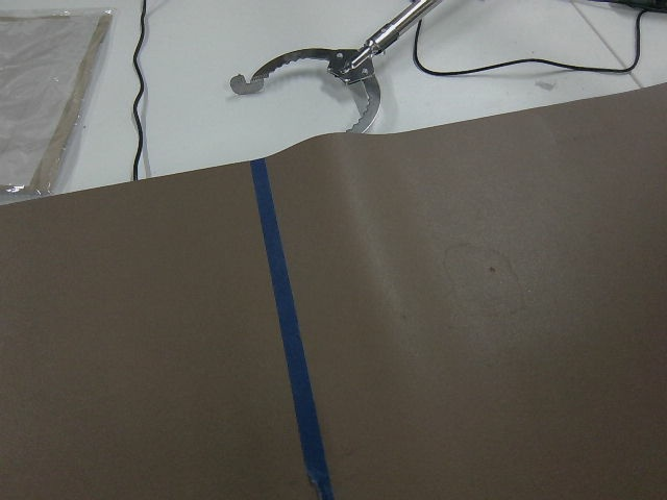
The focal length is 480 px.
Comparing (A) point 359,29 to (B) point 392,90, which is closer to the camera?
(B) point 392,90

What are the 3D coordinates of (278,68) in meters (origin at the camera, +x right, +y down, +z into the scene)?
(-0.058, -0.195, 0.512)

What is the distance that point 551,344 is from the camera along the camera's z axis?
25.9 cm

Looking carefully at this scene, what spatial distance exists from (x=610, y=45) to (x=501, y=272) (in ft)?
1.381

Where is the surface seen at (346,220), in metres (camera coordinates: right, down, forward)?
(0.008, -0.020, 0.301)

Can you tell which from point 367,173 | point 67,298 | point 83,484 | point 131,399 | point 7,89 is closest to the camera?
point 83,484

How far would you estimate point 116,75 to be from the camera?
0.532 meters

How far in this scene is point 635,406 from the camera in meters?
0.241

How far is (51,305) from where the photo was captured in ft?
0.907

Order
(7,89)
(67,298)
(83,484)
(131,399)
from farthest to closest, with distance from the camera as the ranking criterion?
(7,89)
(67,298)
(131,399)
(83,484)

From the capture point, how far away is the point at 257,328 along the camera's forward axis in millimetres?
267

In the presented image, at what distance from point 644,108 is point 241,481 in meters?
0.360

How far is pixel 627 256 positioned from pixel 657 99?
0.145 metres

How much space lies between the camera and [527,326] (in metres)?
0.264

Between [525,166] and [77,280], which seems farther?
[525,166]

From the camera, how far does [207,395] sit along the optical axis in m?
0.248

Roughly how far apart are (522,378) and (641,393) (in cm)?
5.9

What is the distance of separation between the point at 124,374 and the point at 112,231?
94 mm

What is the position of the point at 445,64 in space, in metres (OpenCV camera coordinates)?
(0.123, -0.209, 0.536)

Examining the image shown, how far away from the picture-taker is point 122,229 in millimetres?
303

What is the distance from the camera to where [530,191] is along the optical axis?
0.312 metres

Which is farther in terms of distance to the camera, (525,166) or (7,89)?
(7,89)

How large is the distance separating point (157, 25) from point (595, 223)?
52.9 centimetres
